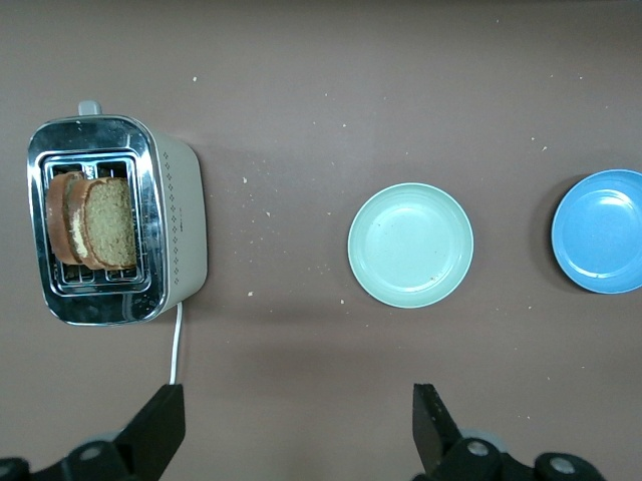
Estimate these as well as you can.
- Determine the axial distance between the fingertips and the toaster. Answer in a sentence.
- Counting only the direction the gripper points, the toaster is ahead of the jaw tips by 36.0 cm.
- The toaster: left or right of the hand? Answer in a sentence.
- To grasp the toaster, the jaws have to slide left.
